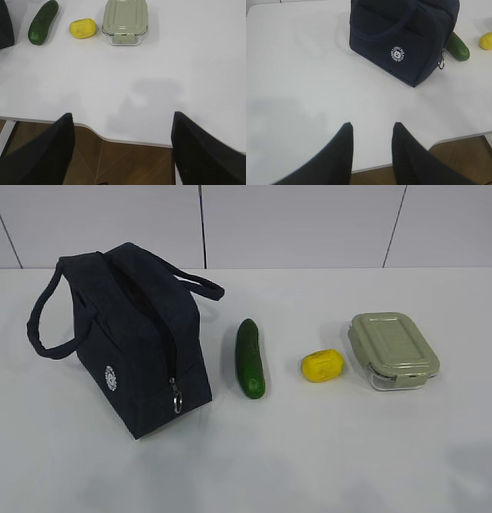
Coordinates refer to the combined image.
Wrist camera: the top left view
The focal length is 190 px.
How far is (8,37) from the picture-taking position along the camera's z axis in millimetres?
475

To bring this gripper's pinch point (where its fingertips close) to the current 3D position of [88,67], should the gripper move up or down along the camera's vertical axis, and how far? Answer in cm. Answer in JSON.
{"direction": "up", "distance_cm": 6.8}

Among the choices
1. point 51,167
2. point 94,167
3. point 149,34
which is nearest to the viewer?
point 51,167

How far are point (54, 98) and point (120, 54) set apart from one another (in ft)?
0.606

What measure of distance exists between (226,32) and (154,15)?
19.5 centimetres

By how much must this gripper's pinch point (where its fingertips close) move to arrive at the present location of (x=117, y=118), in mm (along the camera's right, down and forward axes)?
(-12, 39, 250)

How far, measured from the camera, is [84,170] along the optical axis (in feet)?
3.391

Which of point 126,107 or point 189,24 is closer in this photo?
point 126,107

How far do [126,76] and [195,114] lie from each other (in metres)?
0.163

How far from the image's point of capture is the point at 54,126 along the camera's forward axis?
9.7 centimetres

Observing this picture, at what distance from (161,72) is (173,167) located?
0.781 metres

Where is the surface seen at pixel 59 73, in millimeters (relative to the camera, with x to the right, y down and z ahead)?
(-149, -27, 438)

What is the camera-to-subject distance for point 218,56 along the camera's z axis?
0.444 m

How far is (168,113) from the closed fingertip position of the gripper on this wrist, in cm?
26.7

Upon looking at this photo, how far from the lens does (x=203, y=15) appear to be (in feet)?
1.725

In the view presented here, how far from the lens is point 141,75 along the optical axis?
0.424 metres

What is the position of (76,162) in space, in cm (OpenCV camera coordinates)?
(-26.0, 42.9, 105.5)

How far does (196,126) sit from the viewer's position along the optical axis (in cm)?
9.9

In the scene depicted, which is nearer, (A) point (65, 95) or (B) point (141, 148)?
(A) point (65, 95)

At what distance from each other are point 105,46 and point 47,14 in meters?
0.186

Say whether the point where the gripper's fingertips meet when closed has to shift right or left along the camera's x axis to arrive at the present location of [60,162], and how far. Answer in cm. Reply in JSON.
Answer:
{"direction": "left", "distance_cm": 3.1}

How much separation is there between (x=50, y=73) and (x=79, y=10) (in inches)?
9.25

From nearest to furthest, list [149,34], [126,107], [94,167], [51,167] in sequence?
[51,167], [126,107], [149,34], [94,167]

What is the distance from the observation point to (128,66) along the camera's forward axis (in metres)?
0.440

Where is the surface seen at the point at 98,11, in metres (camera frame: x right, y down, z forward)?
(-0.076, -0.220, 0.564)

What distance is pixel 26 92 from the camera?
16.27 inches

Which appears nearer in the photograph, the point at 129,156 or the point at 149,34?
the point at 149,34
